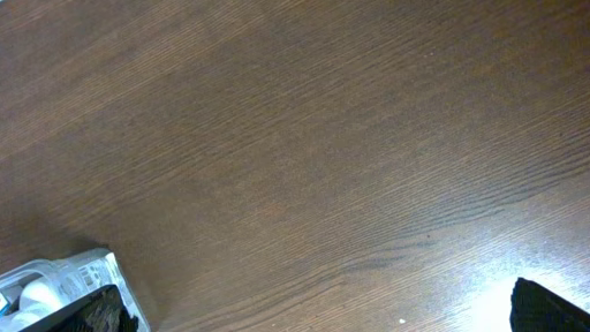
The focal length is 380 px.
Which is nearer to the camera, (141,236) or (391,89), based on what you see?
(391,89)

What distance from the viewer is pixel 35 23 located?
0.397 meters

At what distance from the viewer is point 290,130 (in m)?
0.378

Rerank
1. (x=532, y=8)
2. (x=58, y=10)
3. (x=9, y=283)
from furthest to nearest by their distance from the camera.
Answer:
(x=58, y=10)
(x=532, y=8)
(x=9, y=283)

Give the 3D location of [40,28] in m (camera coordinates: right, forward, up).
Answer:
(-0.267, 0.397, 0.145)

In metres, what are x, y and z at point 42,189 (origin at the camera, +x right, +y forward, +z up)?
(-0.270, 0.401, -0.025)

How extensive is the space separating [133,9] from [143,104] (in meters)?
0.098

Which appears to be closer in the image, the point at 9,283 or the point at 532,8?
the point at 9,283

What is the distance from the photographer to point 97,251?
1.278 ft

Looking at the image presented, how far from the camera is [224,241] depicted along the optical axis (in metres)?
0.387

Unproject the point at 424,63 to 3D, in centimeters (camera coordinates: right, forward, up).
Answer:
(12.8, 36.6, 10.0)

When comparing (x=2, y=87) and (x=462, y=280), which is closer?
(x=462, y=280)

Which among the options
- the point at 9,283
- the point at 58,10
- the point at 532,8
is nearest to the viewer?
the point at 9,283

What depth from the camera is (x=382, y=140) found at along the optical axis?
1.217 ft

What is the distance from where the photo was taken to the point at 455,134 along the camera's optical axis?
36.5 centimetres

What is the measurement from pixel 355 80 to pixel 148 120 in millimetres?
216

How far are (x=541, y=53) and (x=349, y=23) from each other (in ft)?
0.618

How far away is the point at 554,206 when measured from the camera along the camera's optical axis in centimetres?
36.0

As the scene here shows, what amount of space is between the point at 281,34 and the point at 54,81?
24.5 cm

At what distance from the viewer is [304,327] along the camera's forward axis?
383 mm

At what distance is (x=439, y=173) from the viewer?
36.7 cm

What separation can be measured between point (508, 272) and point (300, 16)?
33.0 cm

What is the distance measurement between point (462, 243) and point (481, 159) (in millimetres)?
86
